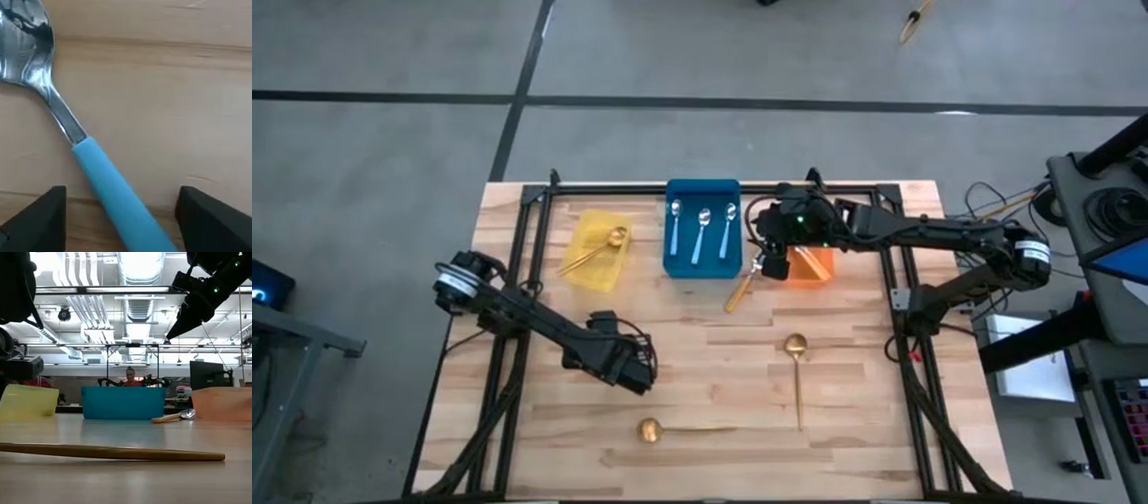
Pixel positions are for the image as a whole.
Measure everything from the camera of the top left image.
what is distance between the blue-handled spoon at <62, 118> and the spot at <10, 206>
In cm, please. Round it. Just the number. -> 3
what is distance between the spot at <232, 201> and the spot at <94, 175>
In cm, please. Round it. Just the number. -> 5
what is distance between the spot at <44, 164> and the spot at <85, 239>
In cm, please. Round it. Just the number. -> 3
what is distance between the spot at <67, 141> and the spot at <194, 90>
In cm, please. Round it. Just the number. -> 5
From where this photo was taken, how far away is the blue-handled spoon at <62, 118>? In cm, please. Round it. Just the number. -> 11
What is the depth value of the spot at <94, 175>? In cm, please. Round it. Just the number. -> 10
